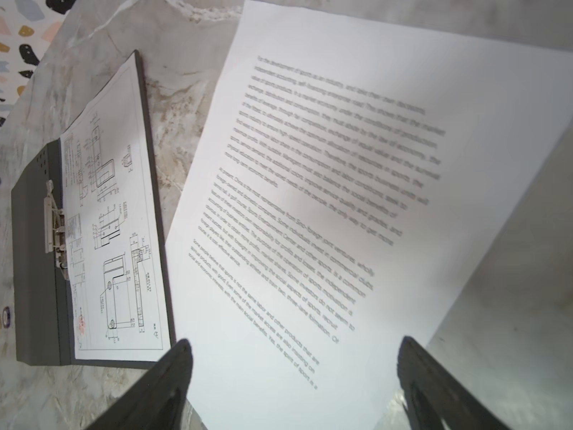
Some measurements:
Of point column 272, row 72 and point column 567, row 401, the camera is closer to point column 567, row 401.
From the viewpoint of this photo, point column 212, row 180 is two hundred one millimetres away.
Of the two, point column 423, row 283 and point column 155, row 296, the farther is point column 155, row 296.
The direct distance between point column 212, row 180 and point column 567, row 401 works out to two hundred twenty-six millimetres.
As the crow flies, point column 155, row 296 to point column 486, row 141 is two hundred seventy-three millimetres.
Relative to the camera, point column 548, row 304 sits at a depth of ninety-four millimetres.
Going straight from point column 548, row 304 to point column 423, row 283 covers forty-five millimetres.
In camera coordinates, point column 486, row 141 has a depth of one hundred six millimetres.
